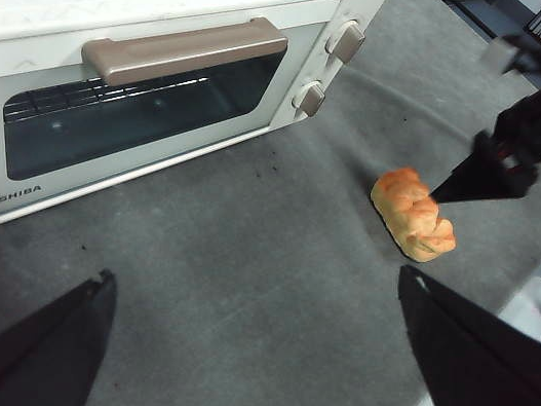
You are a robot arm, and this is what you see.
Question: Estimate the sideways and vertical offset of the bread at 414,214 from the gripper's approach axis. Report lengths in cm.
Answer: 16.1 centimetres to the right, 14.4 centimetres down

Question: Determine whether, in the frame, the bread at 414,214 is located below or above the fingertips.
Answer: above

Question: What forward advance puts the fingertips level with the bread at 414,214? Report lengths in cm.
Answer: 33.6 centimetres

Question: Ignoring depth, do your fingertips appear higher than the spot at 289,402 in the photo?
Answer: yes

